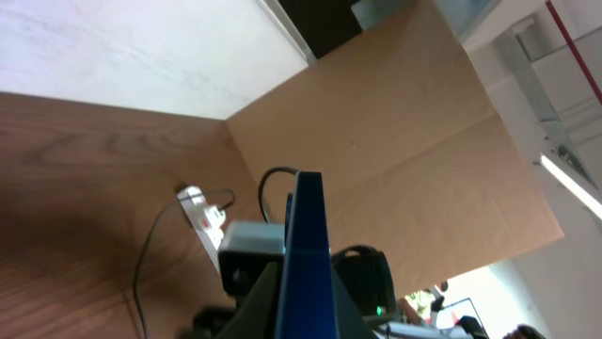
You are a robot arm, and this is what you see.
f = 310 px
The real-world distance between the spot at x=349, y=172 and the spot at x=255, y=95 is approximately 40.5 cm.
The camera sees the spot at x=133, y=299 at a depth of 45.7 cm.
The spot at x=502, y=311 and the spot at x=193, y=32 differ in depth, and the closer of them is the spot at x=193, y=32.
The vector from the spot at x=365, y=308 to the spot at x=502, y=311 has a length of 389.0 cm.
